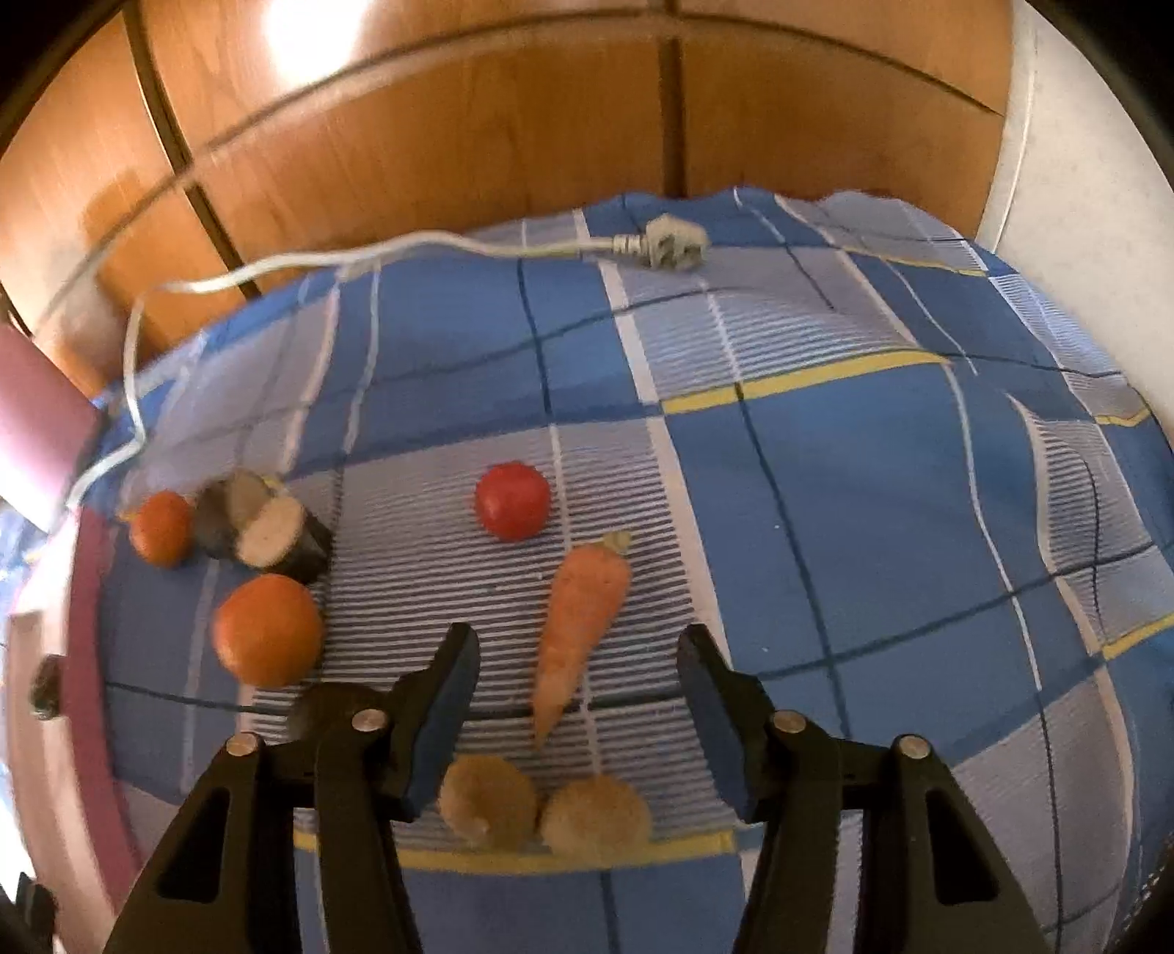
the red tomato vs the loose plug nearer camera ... red tomato
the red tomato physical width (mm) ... 26
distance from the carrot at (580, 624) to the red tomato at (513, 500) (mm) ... 45
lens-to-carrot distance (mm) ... 124
